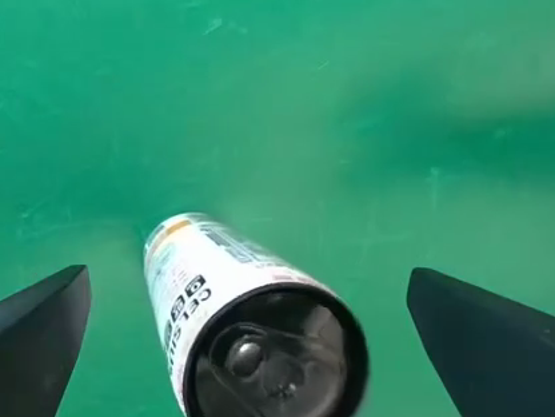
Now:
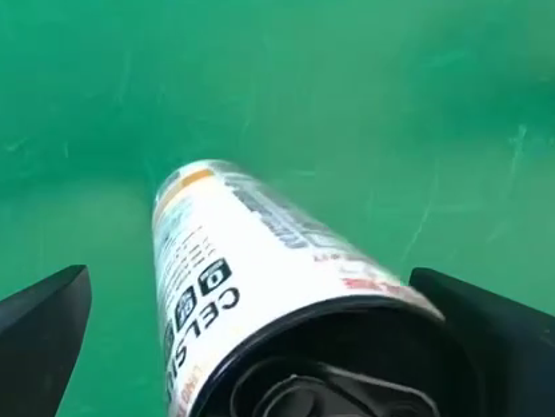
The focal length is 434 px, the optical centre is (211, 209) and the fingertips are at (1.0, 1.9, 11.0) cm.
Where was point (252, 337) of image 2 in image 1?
[220, 310]
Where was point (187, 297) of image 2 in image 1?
[178, 301]
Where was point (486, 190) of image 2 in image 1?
[412, 223]
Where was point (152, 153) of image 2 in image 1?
[140, 211]
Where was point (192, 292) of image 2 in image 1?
[181, 297]
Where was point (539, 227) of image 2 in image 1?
[460, 250]
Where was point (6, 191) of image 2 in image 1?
[20, 251]
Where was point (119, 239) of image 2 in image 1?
[117, 284]
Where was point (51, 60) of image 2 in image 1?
[56, 143]
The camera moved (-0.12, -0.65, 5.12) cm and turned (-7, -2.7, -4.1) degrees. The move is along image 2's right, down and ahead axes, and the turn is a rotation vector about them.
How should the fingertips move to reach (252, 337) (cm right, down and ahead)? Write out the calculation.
Match in image 1: (220, 310)
Lens distortion: small
Corrected for the turn = (220, 310) rotated by (7, 2.7, 4.1) degrees = (235, 257)
Disparity in y = 257 - 337 = -80 px
Pixels from centre = 257 - 209 = 48 px
Depth = (focal length * move down - pixels from centre * move ahead) / disparity = (434 * (-0.65) - 48 * 5.12) / (-80) = (-282.1 - 245.76) / (-80) = -527.86 / (-80) = 6.6 cm
Right of the camera = (x - centre x) * depth / focal length = (252 - 211) * 6.6 / 434 = 0.6 cm
Down from the camera = (y - centre y) * depth / focal length = (337 - 209) * 6.6 / 434 = 1.9 cm
Offset = (right, down, depth) - fingertips = (0.6, 1.9, 6.6) - (1.0, 1.9, 11.0) = (-0.4, 0.0, -4.4) cm
Would closing now pinch that exact spot? maybe
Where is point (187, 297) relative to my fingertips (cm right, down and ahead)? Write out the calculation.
Match in image 1: (178, 301)
Lens distortion: small
Corrected for the turn = (178, 301) rotated by (7, 2.7, 4.1) degrees = (194, 245)
Disparity in y = 245 - 297 = -52 px
Pixels from centre = 245 - 209 = 36 px
Depth = (focal length * move down - pixels from centre * move ahead) / disparity = (434 * (-0.65) - 36 * 5.12) / (-52) = (-282.1 - 184.32) / (-52) = -466.42 / (-52) = 9.0 cm
Right of the camera = (x - centre x) * depth / focal length = (187 - 211) * 9.0 / 434 = -0.5 cm
Down from the camera = (y - centre y) * depth / focal length = (297 - 209) * 9.0 / 434 = 1.8 cm
Offset = (right, down, depth) - fingertips = (-0.5, 1.8, 9.0) - (1.0, 1.9, 11.0) = (-1.5, -0.1, -2.0) cm
Would closing now pinch that exact spot? yes
